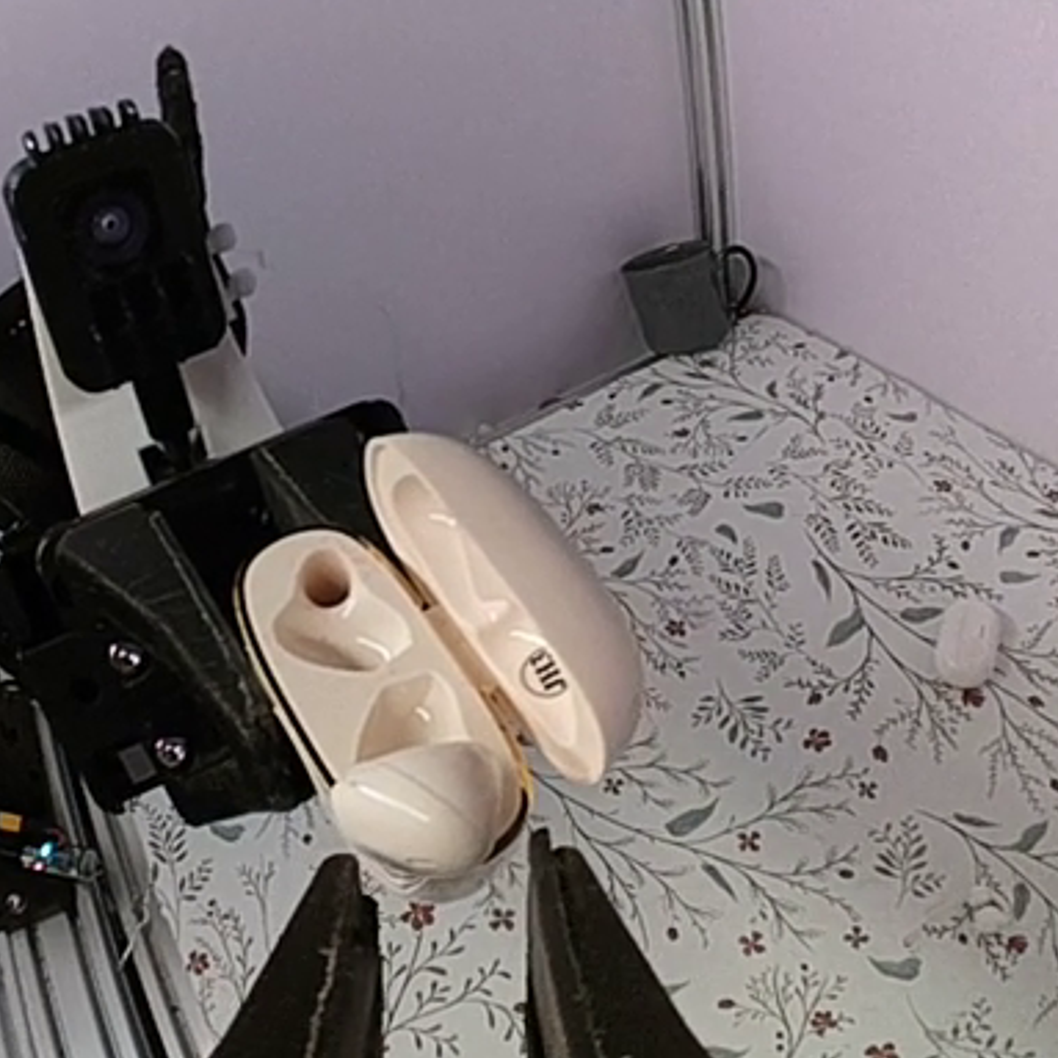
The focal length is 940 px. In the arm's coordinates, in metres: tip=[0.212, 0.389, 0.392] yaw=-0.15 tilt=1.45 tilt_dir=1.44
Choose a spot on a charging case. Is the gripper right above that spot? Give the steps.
Charging case: at (412, 667)
Going straight down, the gripper lands at: (450, 888)
Gap right in the picture ≈ -0.003 m
Gap up in the picture ≈ 0.029 m
Picture right, in the arm's axes = (cos(yaw), sin(yaw)) = (cos(-0.15), sin(-0.15)) = (0.989, -0.149)
Picture up, in the arm's axes = (-sin(yaw), cos(yaw)) = (0.149, 0.989)
Move = gap right * picture right + gap up * picture up = -0.003 * (0.989, -0.149) + 0.029 * (0.149, 0.989) = (0.001, 0.029) m
New position = tip + move = (0.212, 0.389) + (0.001, 0.029) = (0.213, 0.418) m
Length of the move = sqrt(0.001^2 + 0.029^2) = 0.029 m
Lined up (within 0.02 m)? 0.029 >= 0.02, so no
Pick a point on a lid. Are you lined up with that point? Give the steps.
Lid: at (523, 598)
Going straight down, the gripper lands at: (450, 888)
Gap right in the picture ≈ 0.013 m
Gap up in the picture ≈ 0.024 m
Picture right, in the arm's axes = (cos(yaw), sin(yaw)) = (cos(-0.15), sin(-0.15)) = (0.989, -0.149)
Picture up, in the arm's axes = (-sin(yaw), cos(yaw)) = (0.149, 0.989)
Move = gap right * picture right + gap up * picture up = 0.013 * (0.989, -0.149) + 0.024 * (0.149, 0.989) = (0.016, 0.022) m
New position = tip + move = (0.212, 0.389) + (0.016, 0.022) = (0.228, 0.411) m
Length of the move = sqrt(0.016^2 + 0.022^2) = 0.027 m
Lined up (within 0.02 m)? 0.027 >= 0.02, so no
